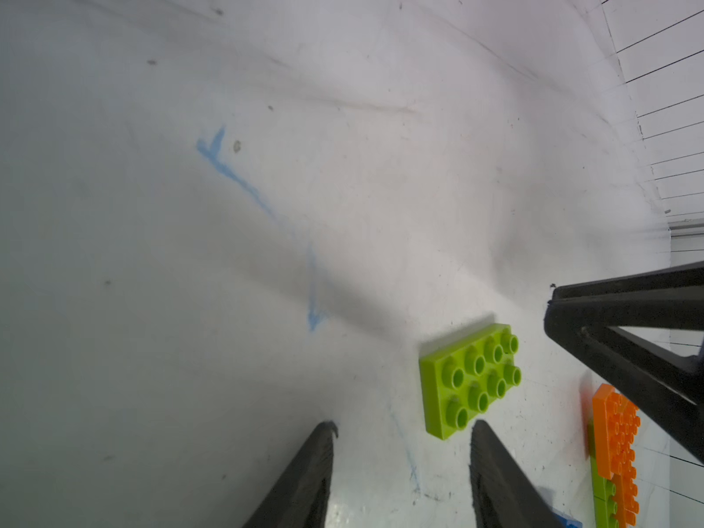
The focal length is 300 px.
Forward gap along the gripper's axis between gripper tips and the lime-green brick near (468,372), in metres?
The lime-green brick near (468,372) is 0.037m ahead.
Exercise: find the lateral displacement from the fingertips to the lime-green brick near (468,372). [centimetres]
3.8cm right or so.
